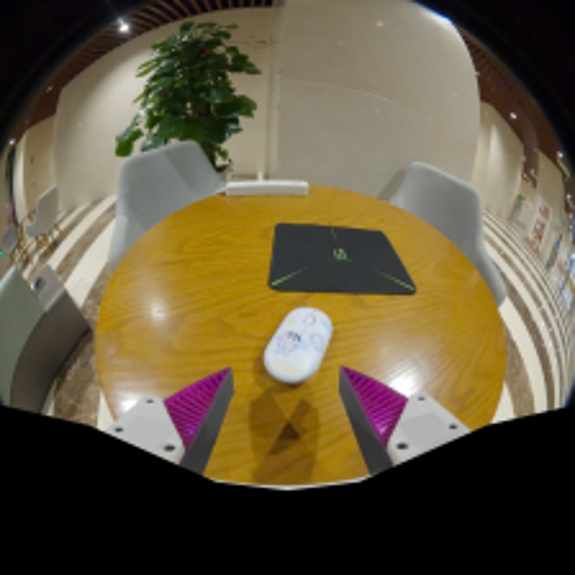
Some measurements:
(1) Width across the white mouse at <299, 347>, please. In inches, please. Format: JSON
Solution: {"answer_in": 2.2}
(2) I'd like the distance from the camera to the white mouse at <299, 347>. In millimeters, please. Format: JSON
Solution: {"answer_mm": 236}
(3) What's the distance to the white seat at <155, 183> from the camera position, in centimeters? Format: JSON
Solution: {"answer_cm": 90.0}
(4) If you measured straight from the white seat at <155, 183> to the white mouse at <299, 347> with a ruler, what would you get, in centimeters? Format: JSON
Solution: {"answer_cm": 111.9}
